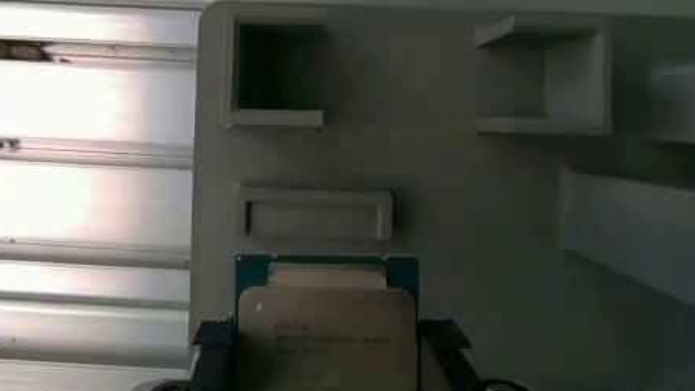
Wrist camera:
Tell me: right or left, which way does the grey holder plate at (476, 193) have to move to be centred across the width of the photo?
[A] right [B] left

[B] left

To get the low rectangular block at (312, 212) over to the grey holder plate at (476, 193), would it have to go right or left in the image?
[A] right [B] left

[A] right

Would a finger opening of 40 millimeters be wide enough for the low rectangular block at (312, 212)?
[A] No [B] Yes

[B] Yes

